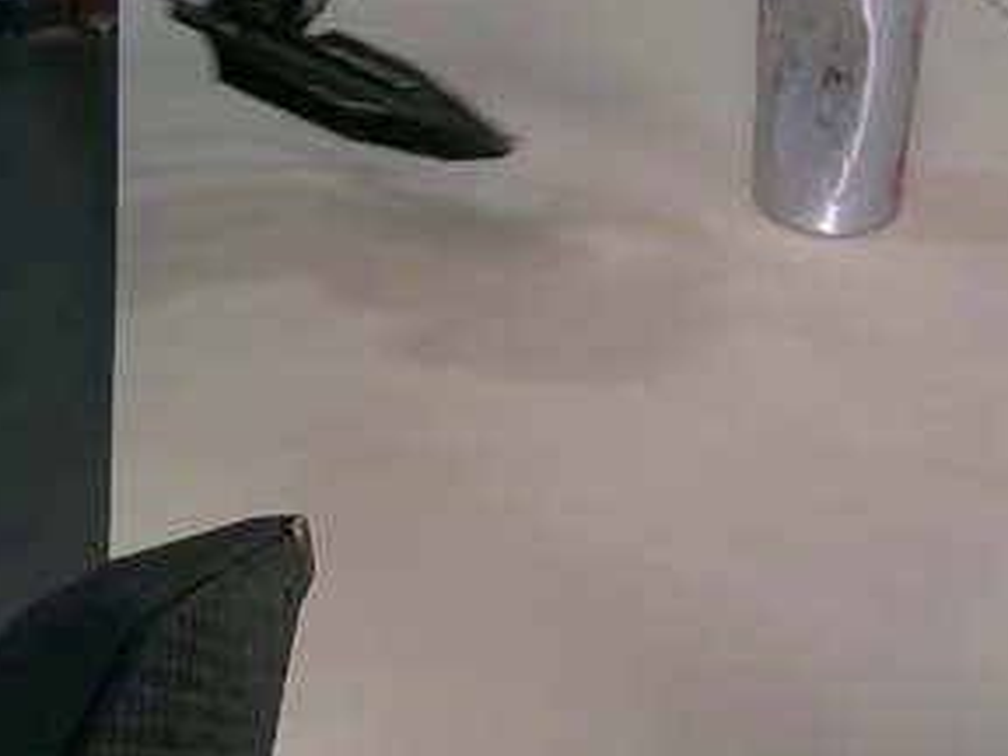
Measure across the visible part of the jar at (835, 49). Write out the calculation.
Actual size ≈ 5.0 cm
Endpoints: (756, 41), (919, 59)
Apparent size = √((919 - 756)² + (59 - 41)²) = 164 px
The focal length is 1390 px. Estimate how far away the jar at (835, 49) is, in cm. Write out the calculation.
Distance = focal length × actual size / apparent size = 1390 × 5.0 / 164 = 42.4 cm
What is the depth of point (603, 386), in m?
0.385
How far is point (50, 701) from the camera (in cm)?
6.7
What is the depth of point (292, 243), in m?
0.436
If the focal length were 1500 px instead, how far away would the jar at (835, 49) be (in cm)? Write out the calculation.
Distance = focal length × actual size / apparent size = 1500 × 5.0 / 164 = 45.7 cm
